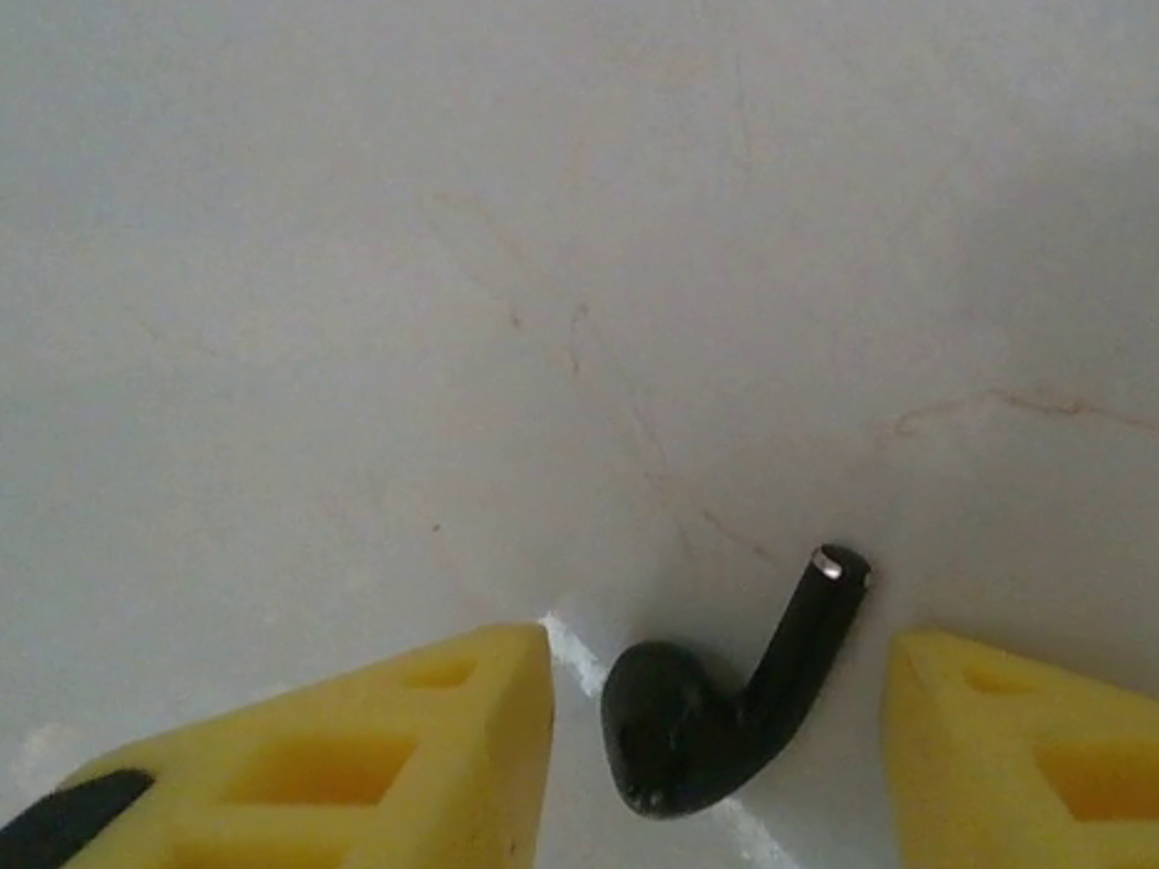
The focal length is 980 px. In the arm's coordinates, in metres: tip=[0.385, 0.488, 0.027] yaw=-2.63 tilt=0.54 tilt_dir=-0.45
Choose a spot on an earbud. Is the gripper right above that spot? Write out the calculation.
Earbud: at (686, 743)
Going straight down, the gripper lands at: (718, 672)
Offset right in the image ≈ -0.003 m
Offset up in the image ≈ -0.007 m
Image right, in the arm's axes = (cos(yaw), sin(yaw)) = (cos(-2.63), sin(-2.63)) = (-0.872, -0.490)
Image up, in the arm's axes = (-sin(yaw), cos(yaw)) = (0.490, -0.872)
Move = offset right * image right + offset up * image up = -0.003 * (-0.872, -0.490) + (-0.007) * (0.490, -0.872) = (-0.001, 0.008) m
Goal = tip + move = (0.385, 0.488) + (-0.001, 0.008) = (0.384, 0.496) m
Length of the move = sqrt((-0.001)^2 + 0.008^2) = 0.008 m
Lined up (within 0.02 m)? 0.008 < 0.02, so yes
